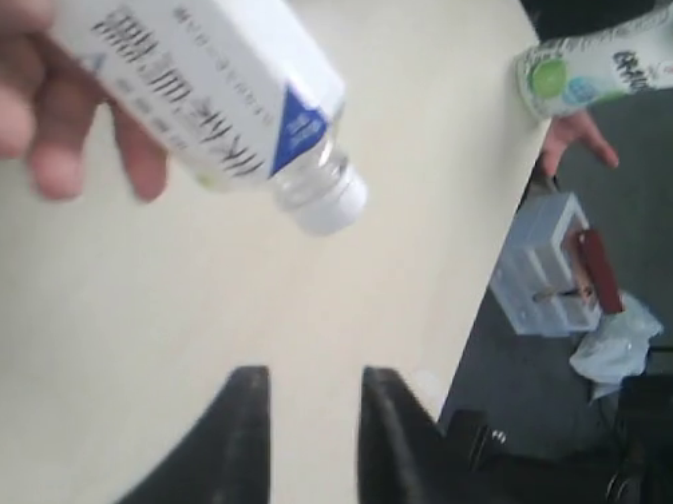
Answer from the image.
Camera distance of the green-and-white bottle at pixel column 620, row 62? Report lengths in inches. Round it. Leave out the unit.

19

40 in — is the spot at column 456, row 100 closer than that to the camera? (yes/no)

yes

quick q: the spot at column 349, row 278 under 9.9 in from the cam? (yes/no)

no

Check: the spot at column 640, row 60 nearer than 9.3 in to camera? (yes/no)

no

